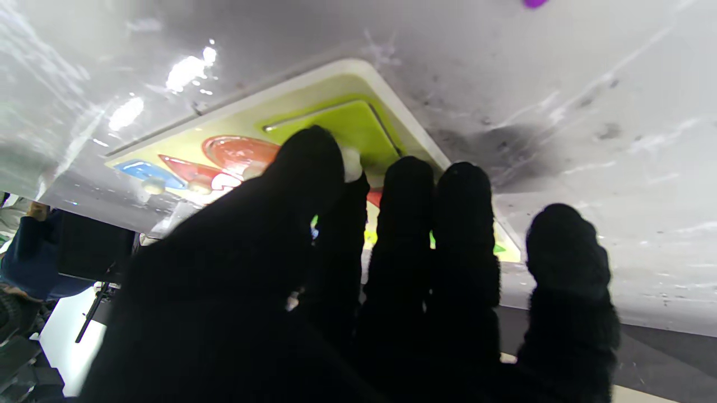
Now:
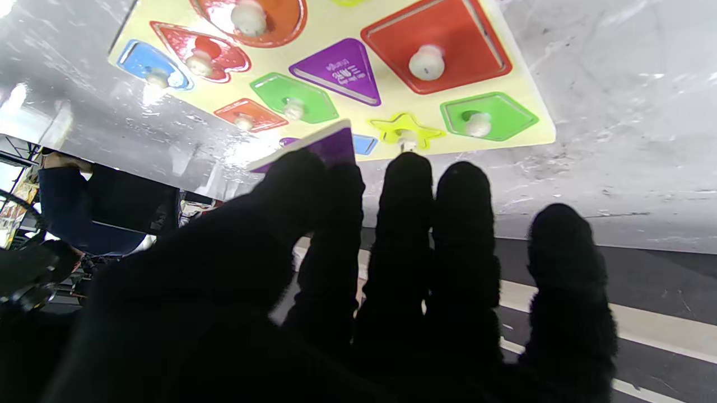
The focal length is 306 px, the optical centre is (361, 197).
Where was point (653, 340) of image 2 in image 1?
out of view
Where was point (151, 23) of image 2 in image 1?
[160, 155]
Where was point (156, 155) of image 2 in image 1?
[128, 213]
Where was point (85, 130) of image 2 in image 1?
[56, 189]
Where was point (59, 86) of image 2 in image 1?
[43, 164]
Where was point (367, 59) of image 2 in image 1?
hidden
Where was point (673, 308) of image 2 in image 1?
[627, 379]
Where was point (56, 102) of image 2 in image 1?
[35, 171]
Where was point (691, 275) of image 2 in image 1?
[642, 348]
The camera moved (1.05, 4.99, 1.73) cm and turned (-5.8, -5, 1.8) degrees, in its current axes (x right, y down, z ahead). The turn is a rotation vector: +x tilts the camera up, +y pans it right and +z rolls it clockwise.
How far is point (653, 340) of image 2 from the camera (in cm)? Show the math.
Same point in image 1: out of view, so can't triangulate
Depth by eye: about 34.5 cm
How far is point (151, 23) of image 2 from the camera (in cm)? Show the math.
Same point in image 1: (160, 155)
Lens distortion: small
Without the rotation = (160, 155) rotated by (5.8, 5, -1.8) degrees = (192, 132)
Shift in y = 132 - 23 = 109 px
Pixels from centre = 132 - 197 = -65 px
Depth = (focal length * move down - pixels from centre * move ahead) / shift = (306 * 4.99 - (-65) * 1.73) / 109 = (1526.94 - (-112.45)) / 109 = 1639.39 / 109 = 15.0 cm
